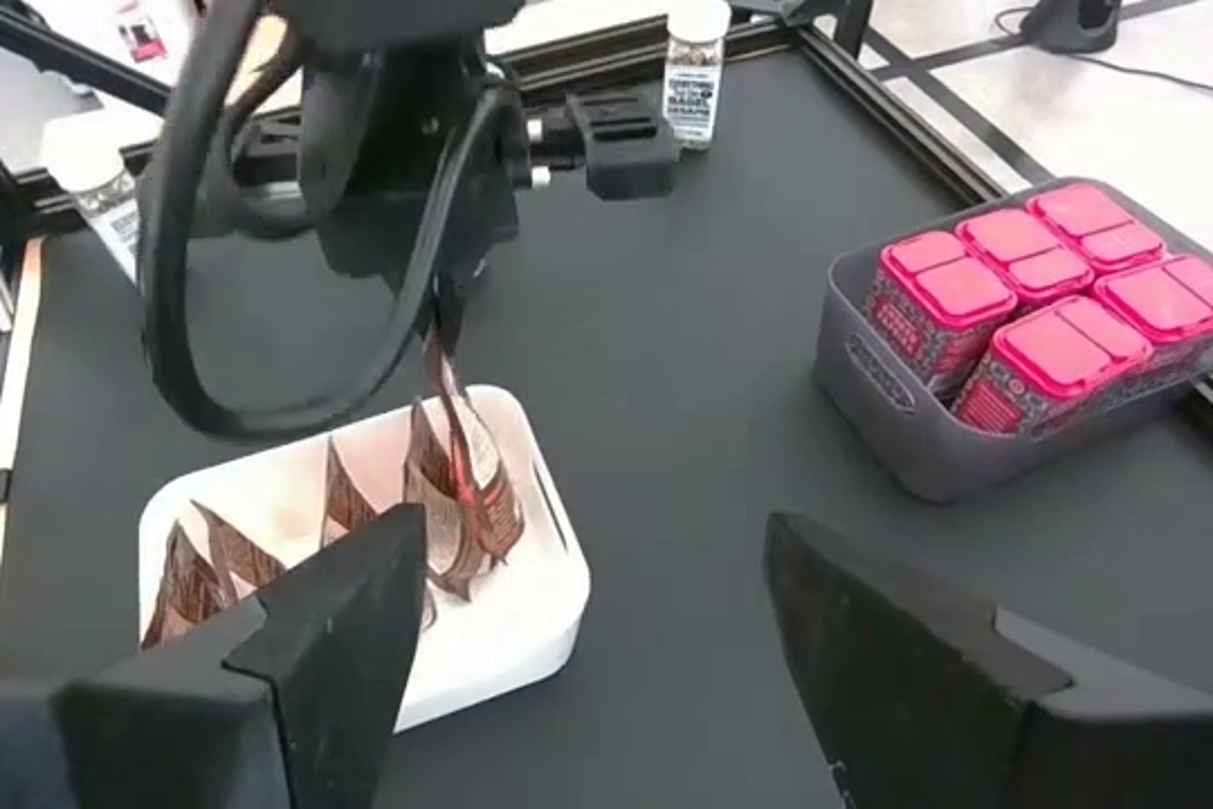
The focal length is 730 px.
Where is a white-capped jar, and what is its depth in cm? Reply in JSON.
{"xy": [701, 32], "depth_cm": 54.1}
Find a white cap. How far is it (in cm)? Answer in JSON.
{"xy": [84, 160], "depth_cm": 49.5}
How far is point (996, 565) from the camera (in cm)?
38.7
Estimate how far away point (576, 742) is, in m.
0.353
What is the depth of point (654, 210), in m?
0.576
